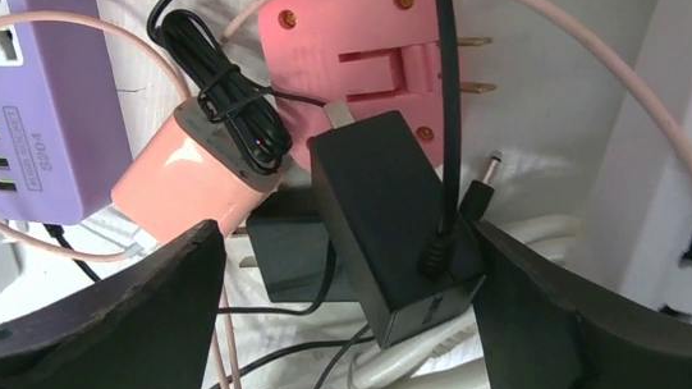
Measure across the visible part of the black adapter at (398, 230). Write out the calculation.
Real span ≈ 5.2 cm
Edges: (349, 125), (442, 323)
Apparent span = √((442 - 349)² + (323 - 125)²) = 219 px
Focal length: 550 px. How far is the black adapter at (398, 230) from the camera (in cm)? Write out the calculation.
Distance = focal length × real span / apparent span = 550 × 5.2 / 219 = 13.1 cm
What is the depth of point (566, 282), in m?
0.10
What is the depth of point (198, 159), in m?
0.18
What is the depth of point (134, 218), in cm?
18.9
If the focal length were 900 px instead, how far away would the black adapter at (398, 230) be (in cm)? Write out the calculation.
Distance = focal length × real span / apparent span = 900 × 5.2 / 219 = 21.4 cm
